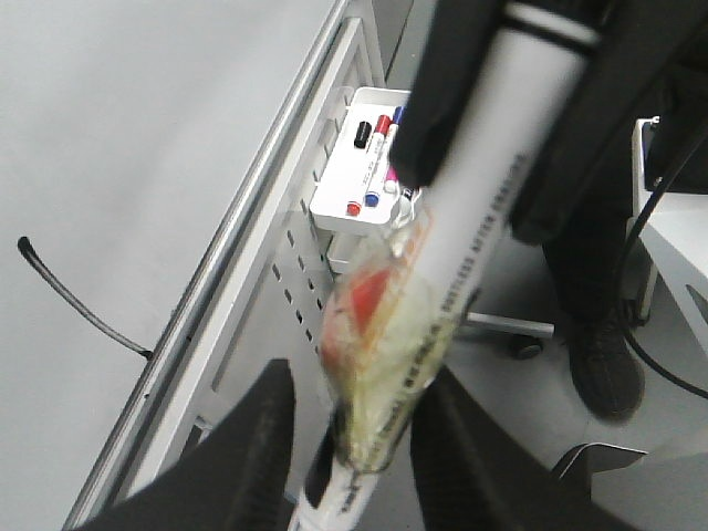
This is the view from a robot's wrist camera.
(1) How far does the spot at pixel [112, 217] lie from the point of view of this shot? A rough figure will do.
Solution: roughly 11 in
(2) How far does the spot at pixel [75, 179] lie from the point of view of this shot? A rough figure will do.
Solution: roughly 10 in
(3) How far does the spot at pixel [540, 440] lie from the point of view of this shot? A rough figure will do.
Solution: roughly 43 in
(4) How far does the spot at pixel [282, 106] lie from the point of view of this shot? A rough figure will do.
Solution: roughly 18 in
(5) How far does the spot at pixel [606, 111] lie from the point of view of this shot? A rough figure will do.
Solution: roughly 3 in
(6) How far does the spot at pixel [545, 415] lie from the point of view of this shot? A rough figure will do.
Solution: roughly 44 in
